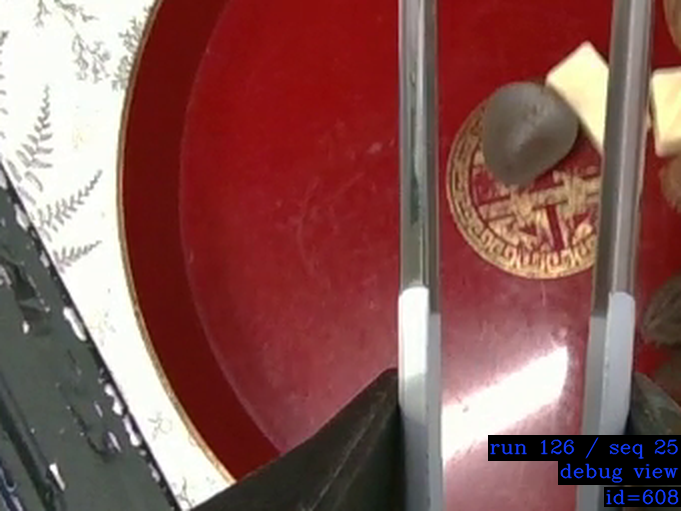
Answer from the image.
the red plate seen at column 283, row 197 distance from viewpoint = 33.6 cm.
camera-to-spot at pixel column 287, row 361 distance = 33.2 cm.
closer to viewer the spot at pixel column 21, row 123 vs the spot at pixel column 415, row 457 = The spot at pixel column 415, row 457.
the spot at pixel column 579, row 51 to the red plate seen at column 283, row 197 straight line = 12.2 cm.
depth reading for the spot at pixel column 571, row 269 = 29.5 cm.
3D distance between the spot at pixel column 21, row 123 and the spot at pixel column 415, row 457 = 30.4 cm.
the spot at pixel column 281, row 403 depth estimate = 33.2 cm.
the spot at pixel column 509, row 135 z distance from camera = 28.5 cm.
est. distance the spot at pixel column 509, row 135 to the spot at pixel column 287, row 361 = 11.9 cm.
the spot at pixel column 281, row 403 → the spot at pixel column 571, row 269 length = 11.9 cm.
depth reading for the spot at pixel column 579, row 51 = 28.5 cm.
